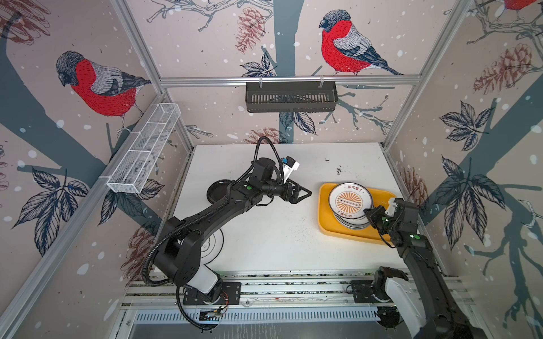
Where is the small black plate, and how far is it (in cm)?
(213, 189), 102.0 cm
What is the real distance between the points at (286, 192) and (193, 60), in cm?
70.4
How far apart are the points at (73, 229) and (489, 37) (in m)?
1.327
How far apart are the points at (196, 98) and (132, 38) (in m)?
0.323
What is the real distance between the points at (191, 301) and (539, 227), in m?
1.043
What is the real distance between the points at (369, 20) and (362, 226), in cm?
81.9
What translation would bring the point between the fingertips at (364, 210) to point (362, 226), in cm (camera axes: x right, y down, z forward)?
-0.2, 7.1, 1.7
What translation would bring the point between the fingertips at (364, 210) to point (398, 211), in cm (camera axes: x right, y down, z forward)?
2.6, -4.1, -19.4
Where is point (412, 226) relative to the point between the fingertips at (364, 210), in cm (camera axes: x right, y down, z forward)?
5.0, -0.3, -22.0
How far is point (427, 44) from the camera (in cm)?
85.1
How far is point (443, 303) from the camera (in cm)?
43.5
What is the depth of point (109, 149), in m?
0.701
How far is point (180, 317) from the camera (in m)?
0.704
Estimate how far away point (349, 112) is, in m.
1.109
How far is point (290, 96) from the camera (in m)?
1.052
